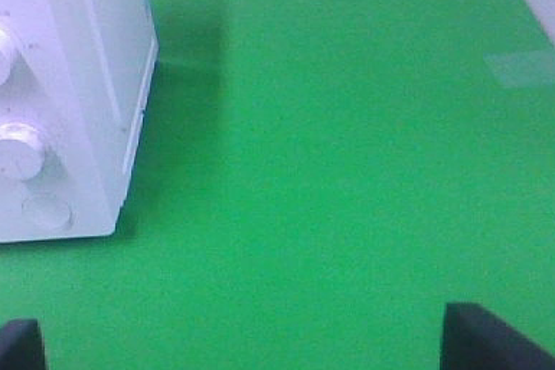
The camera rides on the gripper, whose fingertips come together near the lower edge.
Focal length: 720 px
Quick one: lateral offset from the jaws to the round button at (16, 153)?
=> Left: 13.4cm.
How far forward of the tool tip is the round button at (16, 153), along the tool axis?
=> 35.2cm.
